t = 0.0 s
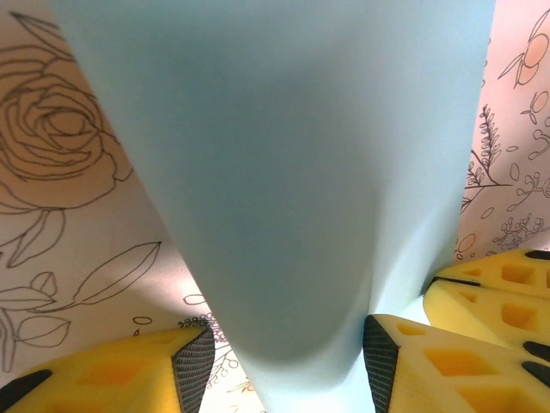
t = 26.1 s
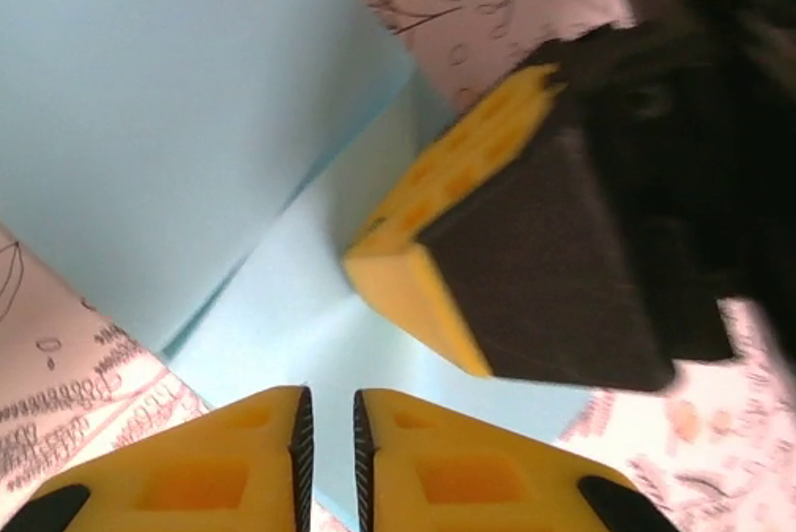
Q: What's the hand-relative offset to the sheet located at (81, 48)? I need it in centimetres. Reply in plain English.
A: 5.3cm to the left, 4.2cm up and 6.1cm forward in the hand's frame.
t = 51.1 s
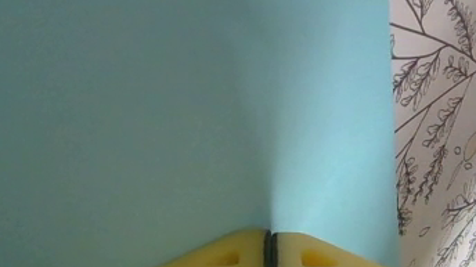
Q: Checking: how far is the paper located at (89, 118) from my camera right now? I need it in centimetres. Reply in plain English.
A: The camera is 6.2cm from the paper located at (89, 118).
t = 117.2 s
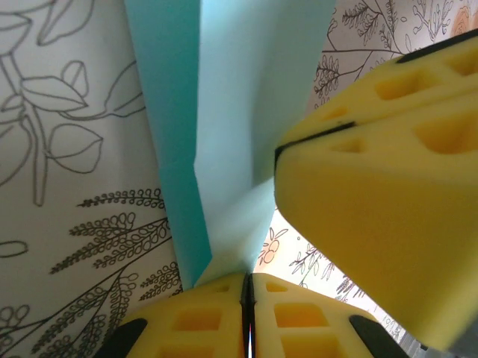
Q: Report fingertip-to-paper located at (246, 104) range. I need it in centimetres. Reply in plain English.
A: The paper located at (246, 104) is 6.0cm away.
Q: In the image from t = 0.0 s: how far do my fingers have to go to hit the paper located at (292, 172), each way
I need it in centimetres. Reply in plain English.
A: That's 0.1cm to the right, 4.8cm up and 0.3cm back.
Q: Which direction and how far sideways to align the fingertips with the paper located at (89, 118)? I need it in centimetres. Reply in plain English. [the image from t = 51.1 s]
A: 2.1cm to the left or so.
